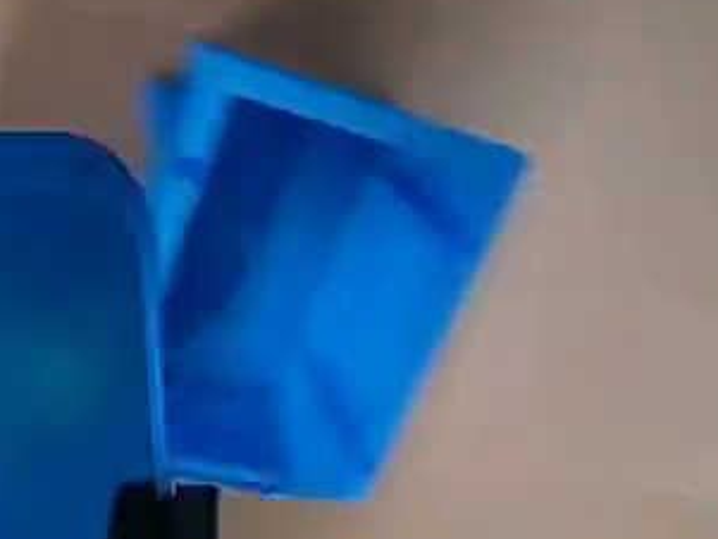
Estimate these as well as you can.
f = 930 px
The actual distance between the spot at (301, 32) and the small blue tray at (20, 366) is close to 21.9 centimetres.
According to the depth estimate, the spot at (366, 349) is 38.1 centimetres from the camera.
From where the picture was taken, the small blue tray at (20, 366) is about 15.1 centimetres away.
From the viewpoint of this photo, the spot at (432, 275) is 35.0 centimetres away.
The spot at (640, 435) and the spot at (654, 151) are 14.7 centimetres apart.
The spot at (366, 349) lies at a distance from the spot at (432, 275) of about 4.9 centimetres.
